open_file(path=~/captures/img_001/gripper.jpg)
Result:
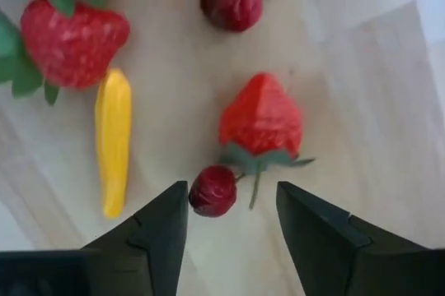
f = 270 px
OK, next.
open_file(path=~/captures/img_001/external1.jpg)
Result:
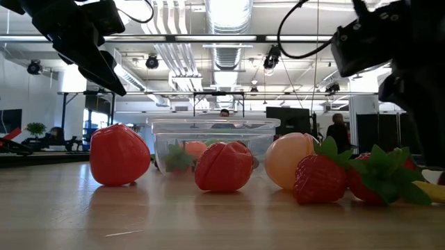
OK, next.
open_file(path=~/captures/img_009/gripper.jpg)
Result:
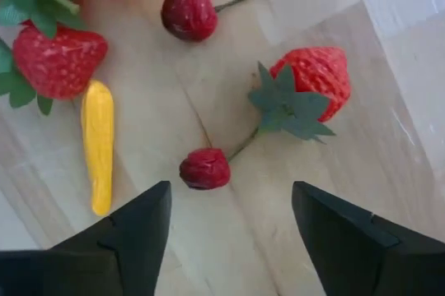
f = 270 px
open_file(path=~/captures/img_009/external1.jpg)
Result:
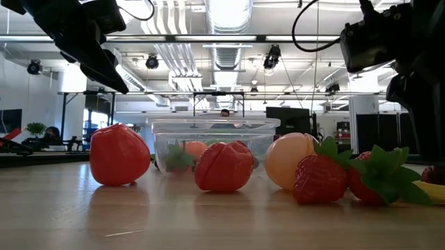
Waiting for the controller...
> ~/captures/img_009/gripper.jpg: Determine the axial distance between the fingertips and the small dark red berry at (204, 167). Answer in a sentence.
The fingertips would draw even with the small dark red berry at (204, 167) after a forward move of 10 mm.
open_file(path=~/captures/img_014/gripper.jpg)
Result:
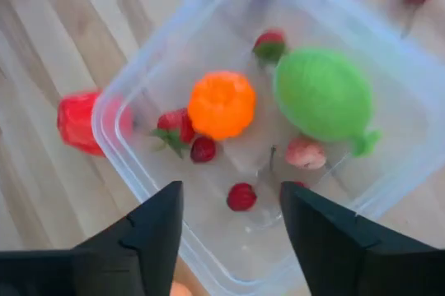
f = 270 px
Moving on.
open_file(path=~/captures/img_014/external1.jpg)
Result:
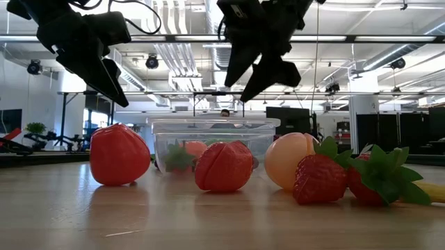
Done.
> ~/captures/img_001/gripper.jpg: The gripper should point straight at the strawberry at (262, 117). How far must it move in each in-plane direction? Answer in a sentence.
Centering the claw on the strawberry at (262, 117) means moving it 6 mm to the right and 34 mm up.
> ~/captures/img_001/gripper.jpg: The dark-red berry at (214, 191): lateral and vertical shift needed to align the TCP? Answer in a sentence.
In the plane at right angles to the fingers, the tool must move to align with the dark-red berry at (214, 191) by 10 mm to the left and 7 mm up.
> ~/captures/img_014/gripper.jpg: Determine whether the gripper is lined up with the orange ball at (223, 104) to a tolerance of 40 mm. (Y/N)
Y
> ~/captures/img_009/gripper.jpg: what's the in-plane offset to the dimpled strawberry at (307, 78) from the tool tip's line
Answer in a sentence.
The gripper is lined up with the dimpled strawberry at (307, 78) once it moves 22 mm to the right and 45 mm up.
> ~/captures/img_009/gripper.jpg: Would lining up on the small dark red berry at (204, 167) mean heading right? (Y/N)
N
